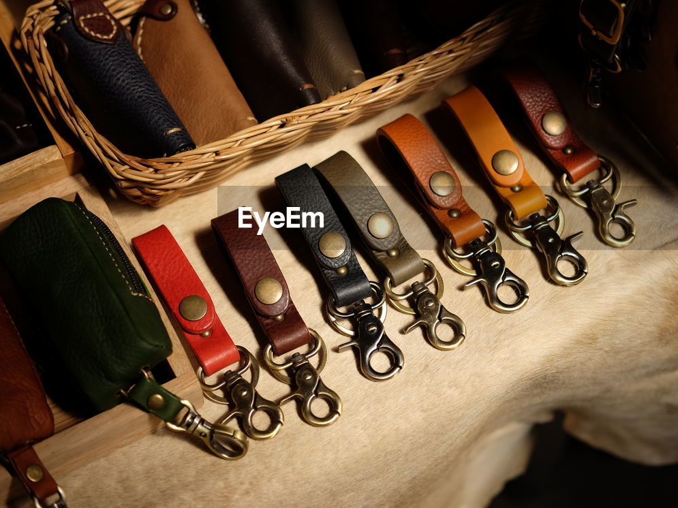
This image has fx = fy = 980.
Find the depth of the orange leather keychain seen at (x=516, y=186). Answer in centimeters. A rough figure will do. Leave out the unit. 54
Estimate how far from the lens the green leather pouch seen at (x=85, y=297) is. Answer in centimeters. A rough figure will do. Leave out the unit. 47
If you stretched a string from the orange leather keychain seen at (x=516, y=186) straight to the green leather pouch seen at (x=85, y=297), how long would it be (centimeters)? A rough figure will do. Leave out the unit. 24
Depth estimate for the burgundy leather keychain seen at (x=279, y=319), please. Answer in centimeters. A rough figure will do. Leave out the unit. 51
